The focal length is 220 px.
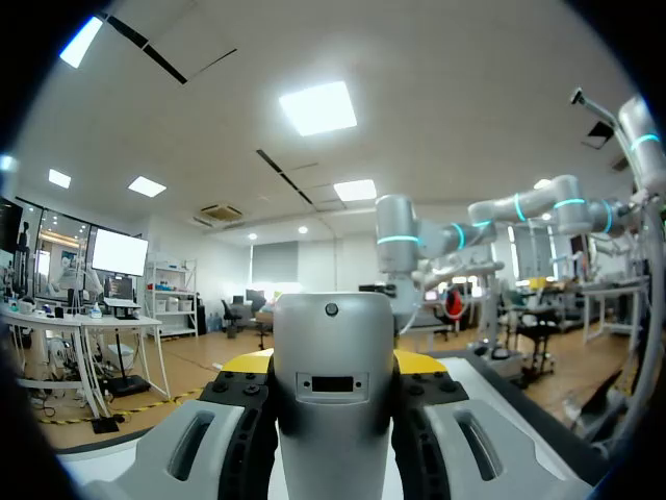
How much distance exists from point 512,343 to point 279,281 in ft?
16.62

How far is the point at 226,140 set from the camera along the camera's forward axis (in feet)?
6.53

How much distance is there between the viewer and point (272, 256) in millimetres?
5536

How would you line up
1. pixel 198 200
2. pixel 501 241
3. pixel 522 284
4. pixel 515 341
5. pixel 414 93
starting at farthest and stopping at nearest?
pixel 501 241, pixel 522 284, pixel 198 200, pixel 515 341, pixel 414 93

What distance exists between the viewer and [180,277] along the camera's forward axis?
410.2 cm

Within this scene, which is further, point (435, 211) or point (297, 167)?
point (435, 211)

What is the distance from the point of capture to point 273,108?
1.67 m

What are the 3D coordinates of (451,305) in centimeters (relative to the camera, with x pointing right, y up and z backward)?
(219.8, -93.6, -383.1)

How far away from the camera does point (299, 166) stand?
2.73 meters

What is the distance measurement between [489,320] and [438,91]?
7.514ft

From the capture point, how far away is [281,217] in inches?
176.20

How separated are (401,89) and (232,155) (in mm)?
2050

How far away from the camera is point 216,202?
3480 millimetres

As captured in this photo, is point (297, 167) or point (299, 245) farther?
point (299, 245)

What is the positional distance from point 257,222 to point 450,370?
4.68 meters

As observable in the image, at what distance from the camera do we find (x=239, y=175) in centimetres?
275.7

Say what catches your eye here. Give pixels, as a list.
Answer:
- probe (333, 416)

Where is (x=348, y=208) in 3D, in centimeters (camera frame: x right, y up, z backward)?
(19.2, 93.7, -417.3)
